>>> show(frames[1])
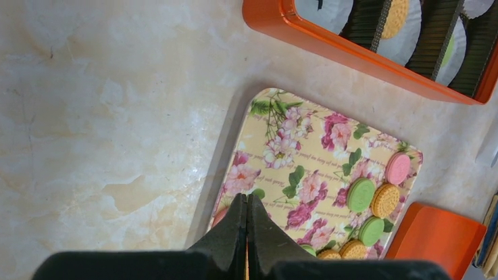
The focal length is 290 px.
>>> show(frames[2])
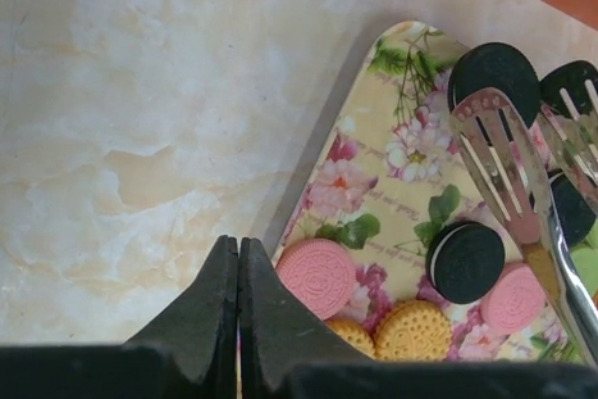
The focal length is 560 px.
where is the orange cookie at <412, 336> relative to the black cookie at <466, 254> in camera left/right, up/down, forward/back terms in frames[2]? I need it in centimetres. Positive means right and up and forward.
-2.8, -4.6, +0.4
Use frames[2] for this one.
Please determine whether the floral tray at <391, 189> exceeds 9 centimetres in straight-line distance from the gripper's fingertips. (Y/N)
Y
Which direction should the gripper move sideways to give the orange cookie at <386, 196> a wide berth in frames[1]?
left
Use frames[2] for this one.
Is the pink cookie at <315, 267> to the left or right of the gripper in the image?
right
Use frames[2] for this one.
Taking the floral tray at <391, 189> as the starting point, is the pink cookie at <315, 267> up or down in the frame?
down
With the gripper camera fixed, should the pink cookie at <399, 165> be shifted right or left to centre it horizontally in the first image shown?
left
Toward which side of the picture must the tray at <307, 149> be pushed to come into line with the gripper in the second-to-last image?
left
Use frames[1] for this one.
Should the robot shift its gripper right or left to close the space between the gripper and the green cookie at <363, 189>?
right
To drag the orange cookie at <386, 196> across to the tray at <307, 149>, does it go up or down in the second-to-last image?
up
